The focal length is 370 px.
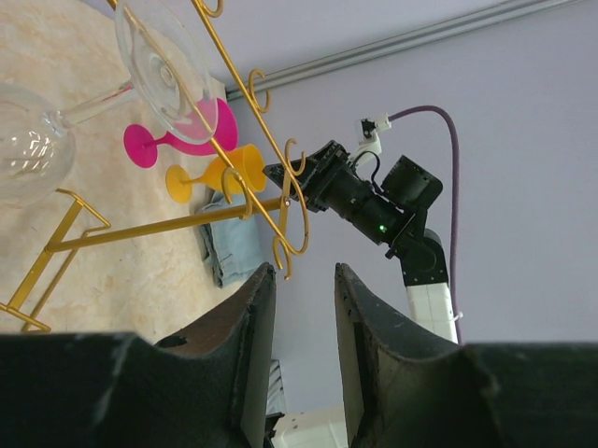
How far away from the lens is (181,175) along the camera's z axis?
2.322 feet

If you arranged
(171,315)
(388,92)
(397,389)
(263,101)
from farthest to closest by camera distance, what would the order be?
(263,101) → (388,92) → (171,315) → (397,389)

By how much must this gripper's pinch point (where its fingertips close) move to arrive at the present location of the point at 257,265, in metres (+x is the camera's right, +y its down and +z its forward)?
(-0.114, 0.081, 0.743)

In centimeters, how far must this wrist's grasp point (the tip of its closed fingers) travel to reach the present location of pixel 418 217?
35.2

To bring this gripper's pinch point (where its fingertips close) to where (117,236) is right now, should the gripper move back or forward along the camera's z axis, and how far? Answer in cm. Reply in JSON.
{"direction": "forward", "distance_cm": 22.1}

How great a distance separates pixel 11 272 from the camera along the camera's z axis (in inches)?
15.90

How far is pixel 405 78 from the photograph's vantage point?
83.2cm

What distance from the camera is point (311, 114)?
0.906 meters

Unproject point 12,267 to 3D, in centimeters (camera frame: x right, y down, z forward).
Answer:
(-32.7, 4.8, 40.5)

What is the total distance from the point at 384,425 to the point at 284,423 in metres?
0.625

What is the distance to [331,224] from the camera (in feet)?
2.940

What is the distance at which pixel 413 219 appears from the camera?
46.9 centimetres

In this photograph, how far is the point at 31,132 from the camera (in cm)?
18.5

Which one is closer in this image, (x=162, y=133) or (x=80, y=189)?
(x=80, y=189)

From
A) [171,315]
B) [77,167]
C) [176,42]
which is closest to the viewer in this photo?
[176,42]

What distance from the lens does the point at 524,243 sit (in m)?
0.766

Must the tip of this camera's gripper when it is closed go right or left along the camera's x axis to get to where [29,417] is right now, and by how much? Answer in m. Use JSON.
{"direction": "left", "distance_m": 0.024}

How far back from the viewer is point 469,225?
0.801m

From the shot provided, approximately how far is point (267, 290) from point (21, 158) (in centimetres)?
16.0

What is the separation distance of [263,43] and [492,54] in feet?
1.611

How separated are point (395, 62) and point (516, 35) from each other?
0.248m

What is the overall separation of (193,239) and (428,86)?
61.1cm

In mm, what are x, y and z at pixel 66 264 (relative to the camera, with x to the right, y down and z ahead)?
(-303, 51, 462)

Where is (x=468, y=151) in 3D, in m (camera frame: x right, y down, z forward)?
(0.361, -0.160, 0.796)

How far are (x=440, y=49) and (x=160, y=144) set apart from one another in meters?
0.632

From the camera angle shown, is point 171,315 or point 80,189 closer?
point 80,189

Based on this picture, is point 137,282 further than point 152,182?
No
